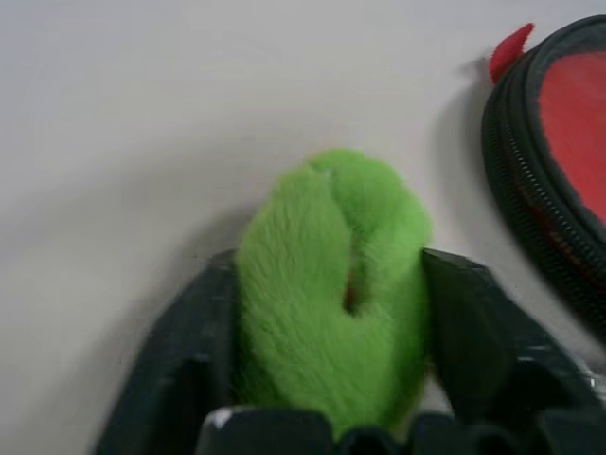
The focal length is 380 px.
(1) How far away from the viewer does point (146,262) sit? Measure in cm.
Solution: 10.5 centimeters
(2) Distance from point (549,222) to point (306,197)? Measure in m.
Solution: 0.082 meters
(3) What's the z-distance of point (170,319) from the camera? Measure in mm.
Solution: 68 millimeters
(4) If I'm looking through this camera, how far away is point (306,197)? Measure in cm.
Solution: 9.4 centimeters
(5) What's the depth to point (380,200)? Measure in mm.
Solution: 99 millimeters
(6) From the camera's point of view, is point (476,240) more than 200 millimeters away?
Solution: no
